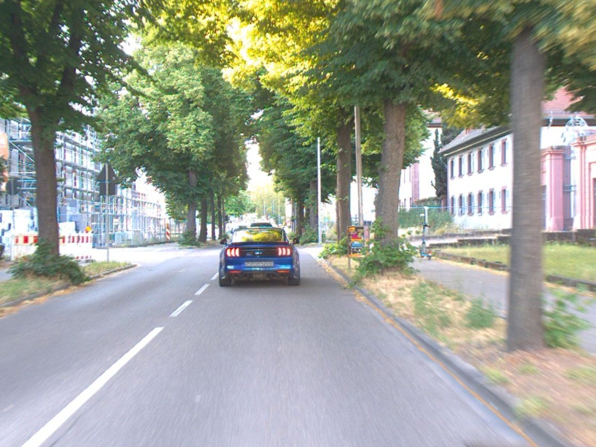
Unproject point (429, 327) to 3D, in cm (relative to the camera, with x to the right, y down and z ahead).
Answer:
(175, 133, 1153)

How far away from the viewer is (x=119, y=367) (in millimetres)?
9397

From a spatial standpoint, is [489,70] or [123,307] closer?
[123,307]

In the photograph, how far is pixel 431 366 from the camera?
9.43 metres

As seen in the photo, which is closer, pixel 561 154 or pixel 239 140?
pixel 561 154

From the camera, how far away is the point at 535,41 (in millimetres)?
8950

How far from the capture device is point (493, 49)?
1975 cm

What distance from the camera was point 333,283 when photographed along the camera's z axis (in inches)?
864

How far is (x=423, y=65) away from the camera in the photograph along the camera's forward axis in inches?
754

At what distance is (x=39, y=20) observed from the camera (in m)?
21.1

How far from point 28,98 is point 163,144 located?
35.9m

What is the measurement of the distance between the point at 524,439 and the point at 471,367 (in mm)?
2450

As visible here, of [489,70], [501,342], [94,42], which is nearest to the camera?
[501,342]

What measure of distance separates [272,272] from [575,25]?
11949mm

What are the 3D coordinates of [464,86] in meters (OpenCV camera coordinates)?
(3.71, -2.92, 19.31)

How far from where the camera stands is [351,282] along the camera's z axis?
2091cm

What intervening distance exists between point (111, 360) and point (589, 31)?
6.09 metres

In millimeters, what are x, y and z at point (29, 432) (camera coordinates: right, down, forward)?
(-2034, 1509, 6564)

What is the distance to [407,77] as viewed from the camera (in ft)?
61.8

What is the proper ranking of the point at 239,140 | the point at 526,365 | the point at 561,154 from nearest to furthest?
1. the point at 526,365
2. the point at 561,154
3. the point at 239,140

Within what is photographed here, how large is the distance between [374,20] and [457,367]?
771cm

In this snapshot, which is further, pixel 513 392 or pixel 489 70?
pixel 489 70

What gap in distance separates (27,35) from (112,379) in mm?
13986
